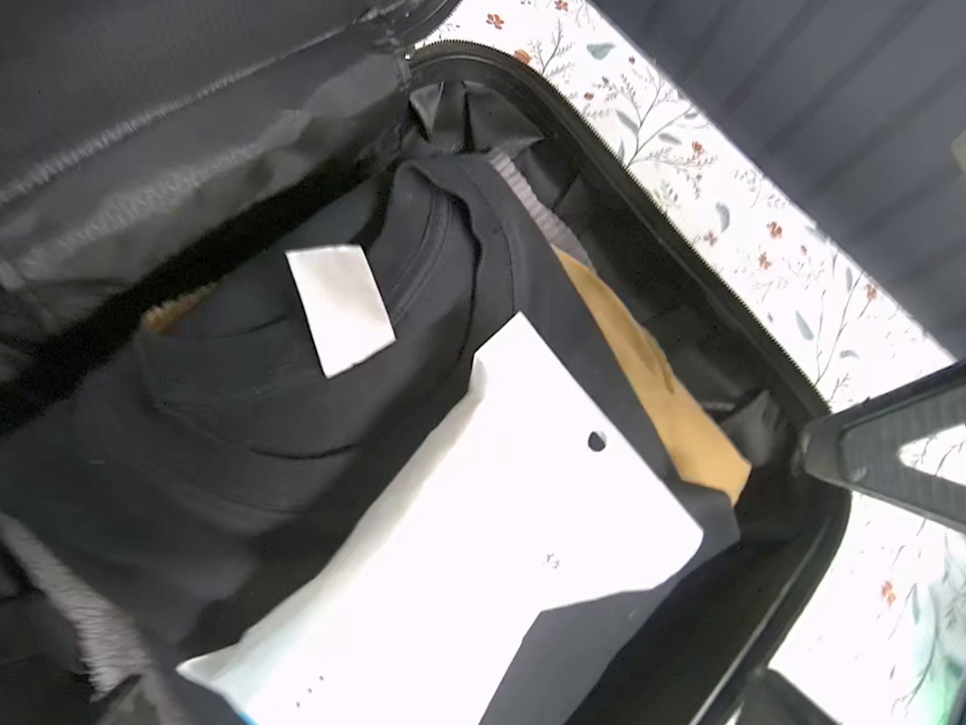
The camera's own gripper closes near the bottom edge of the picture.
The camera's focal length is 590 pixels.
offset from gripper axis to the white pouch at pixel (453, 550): 4mm to the right, 57mm down.
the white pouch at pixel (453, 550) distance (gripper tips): 112mm.
